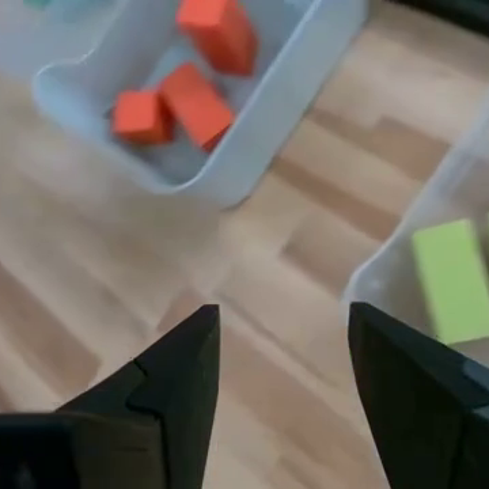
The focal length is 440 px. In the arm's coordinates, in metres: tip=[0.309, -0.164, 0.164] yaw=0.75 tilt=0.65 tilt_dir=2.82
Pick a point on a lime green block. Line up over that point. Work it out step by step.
Lime green block: at (453, 272)
Going straight down, the gripper lands at: (363, 329)
Error right in the image ≈ 0.051 m
Error up in the image ≈ 0.028 m
Image right, in the arm's axes = (cos(yaw), sin(yaw)) = (cos(0.75), sin(0.75)) = (0.732, 0.682)
Image up, in the arm's axes = (-sin(yaw), cos(yaw)) = (-0.682, 0.732)
Move = error right · image right + error up · image up = 0.051 · (0.732, 0.682) + 0.028 · (-0.682, 0.732) = (0.018, 0.055) m
Goal = tip + move = (0.309, -0.164) + (0.018, 0.055) = (0.327, -0.109) m
Length of the move = √(0.018² + 0.055²) = 0.058 m
Lined up already (within 0.02 m)? 0.058 ≥ 0.02, so no
